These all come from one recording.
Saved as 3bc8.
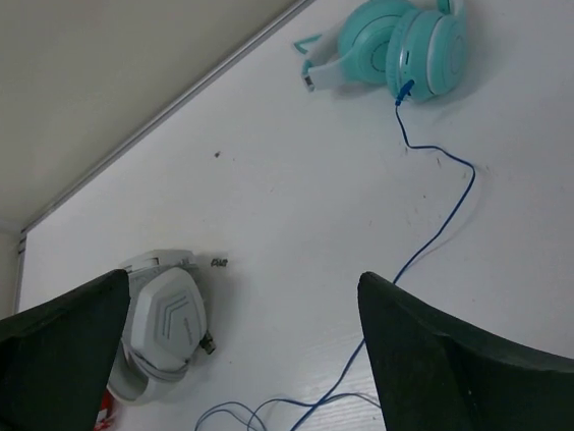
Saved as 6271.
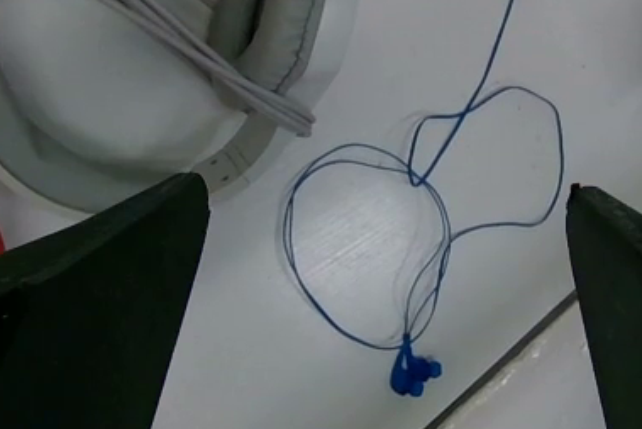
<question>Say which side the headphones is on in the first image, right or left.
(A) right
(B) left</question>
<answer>(A)</answer>
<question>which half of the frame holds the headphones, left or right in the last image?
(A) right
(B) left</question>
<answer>(B)</answer>
